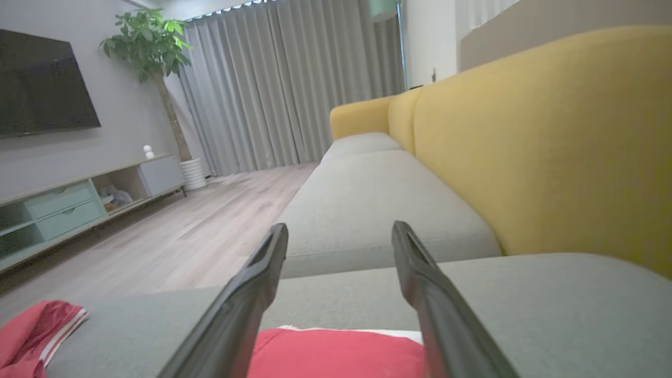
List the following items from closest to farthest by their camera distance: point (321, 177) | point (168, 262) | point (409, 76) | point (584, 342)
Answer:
point (584, 342), point (321, 177), point (168, 262), point (409, 76)

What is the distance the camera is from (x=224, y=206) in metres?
2.26

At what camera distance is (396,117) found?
6.347ft

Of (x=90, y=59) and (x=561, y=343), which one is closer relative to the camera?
(x=561, y=343)

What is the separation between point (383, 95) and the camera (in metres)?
3.28

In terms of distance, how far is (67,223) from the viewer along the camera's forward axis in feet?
5.53

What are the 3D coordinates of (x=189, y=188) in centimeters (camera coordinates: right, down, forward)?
(-177.4, -26.4, 310.0)

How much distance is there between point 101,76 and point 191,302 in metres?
3.14

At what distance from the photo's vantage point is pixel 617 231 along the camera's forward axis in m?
0.43

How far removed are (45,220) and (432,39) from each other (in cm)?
290.6

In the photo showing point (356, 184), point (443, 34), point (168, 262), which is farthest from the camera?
point (443, 34)

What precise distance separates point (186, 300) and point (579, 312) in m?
0.53

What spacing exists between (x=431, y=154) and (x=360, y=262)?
29.21 inches

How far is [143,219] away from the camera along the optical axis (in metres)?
2.31

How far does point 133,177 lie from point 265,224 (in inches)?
62.44

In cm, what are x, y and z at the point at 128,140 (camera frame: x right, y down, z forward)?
(-213.2, -70.7, 258.3)

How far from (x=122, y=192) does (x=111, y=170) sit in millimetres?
259

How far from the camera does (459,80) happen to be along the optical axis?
2.717 ft

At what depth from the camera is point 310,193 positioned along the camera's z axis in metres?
0.89

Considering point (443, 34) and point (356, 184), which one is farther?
point (443, 34)

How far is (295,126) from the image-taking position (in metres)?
3.51

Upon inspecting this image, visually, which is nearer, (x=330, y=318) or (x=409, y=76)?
(x=330, y=318)

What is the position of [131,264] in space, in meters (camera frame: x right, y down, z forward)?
(-1.182, 0.316, 1.457)
